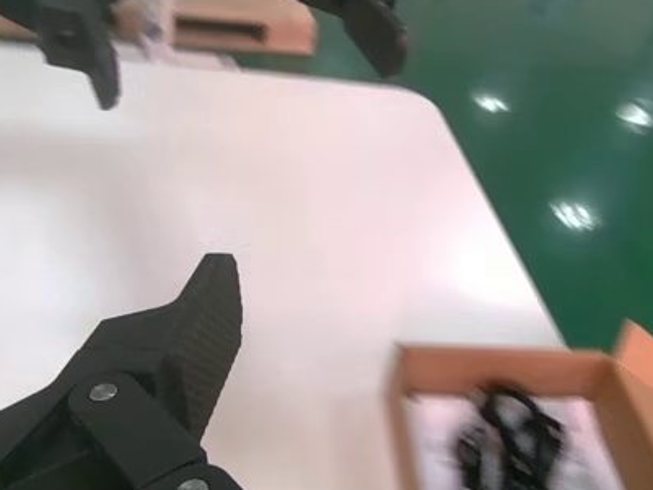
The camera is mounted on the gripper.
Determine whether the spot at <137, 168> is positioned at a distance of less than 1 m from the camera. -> yes
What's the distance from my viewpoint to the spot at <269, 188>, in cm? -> approx. 72.4 cm
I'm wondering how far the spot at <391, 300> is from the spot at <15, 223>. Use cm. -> approx. 32.8 cm
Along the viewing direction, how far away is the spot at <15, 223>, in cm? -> approx. 64.6 cm
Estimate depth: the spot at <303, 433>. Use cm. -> approx. 50.6 cm
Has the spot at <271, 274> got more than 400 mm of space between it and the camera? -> yes
